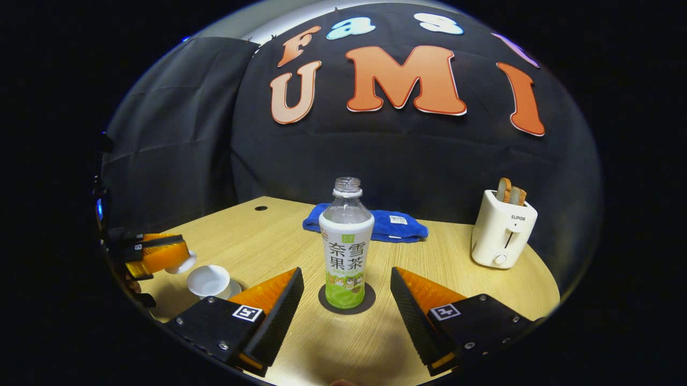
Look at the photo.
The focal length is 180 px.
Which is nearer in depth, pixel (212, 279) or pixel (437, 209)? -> It's pixel (212, 279).
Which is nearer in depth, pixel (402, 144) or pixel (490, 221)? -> It's pixel (490, 221).
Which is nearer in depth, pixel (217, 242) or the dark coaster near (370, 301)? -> It's the dark coaster near (370, 301).
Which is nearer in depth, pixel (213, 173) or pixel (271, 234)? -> It's pixel (271, 234).
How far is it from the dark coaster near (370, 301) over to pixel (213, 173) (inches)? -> I'd say 35.2 inches.
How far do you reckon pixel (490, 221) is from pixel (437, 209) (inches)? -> It's about 8.1 inches.
